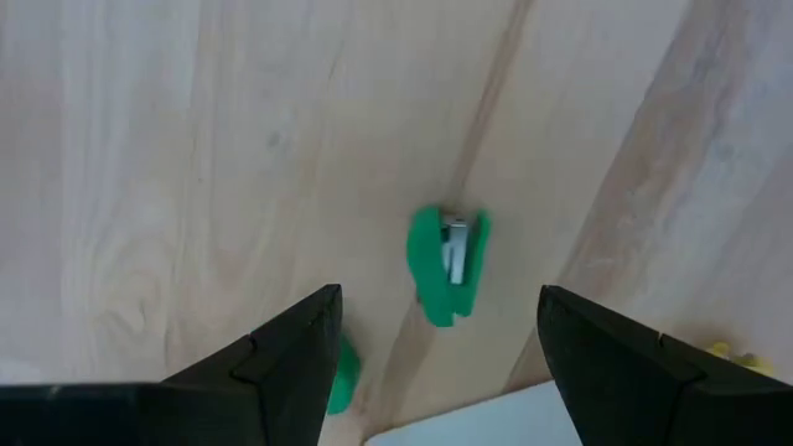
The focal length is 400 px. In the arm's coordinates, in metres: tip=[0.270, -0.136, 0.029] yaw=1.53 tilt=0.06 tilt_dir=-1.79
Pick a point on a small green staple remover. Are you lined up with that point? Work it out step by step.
Small green staple remover: at (447, 263)
Going straight down, the gripper lands at: (435, 260)
Offset right in the picture: about 0.005 m
Offset up in the picture: about -0.002 m
Picture right, in the arm's axes = (cos(yaw), sin(yaw)) = (cos(1.53), sin(1.53)) = (0.041, 0.999)
Picture up, in the arm's axes = (-sin(yaw), cos(yaw)) = (-0.999, 0.041)
Move = offset right * picture right + offset up * picture up = 0.005 * (0.041, 0.999) + (-0.002) * (-0.999, 0.041) = (0.002, 0.005) m
Target = tip + move = (0.270, -0.136) + (0.002, 0.005) = (0.272, -0.131) m
Length of the move = sqrt(0.002^2 + 0.005^2) = 0.005 m
Lined up (within 0.02 m)? 0.005 < 0.02, so yes
